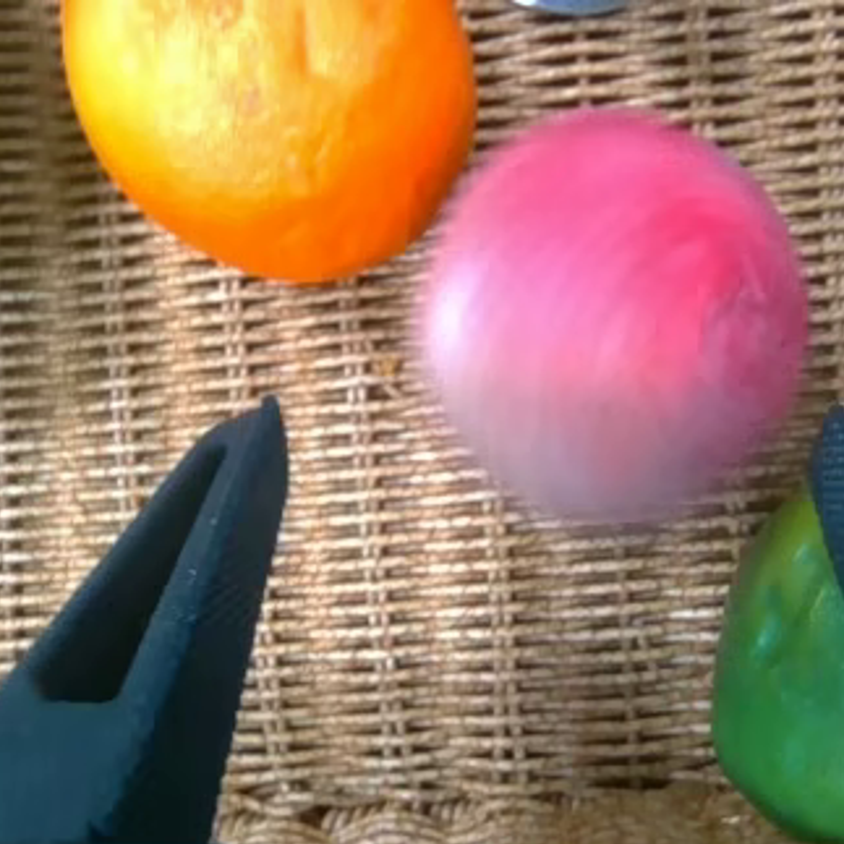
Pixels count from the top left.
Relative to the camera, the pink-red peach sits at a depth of 13.5 cm.
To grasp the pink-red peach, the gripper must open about 6.8 cm.
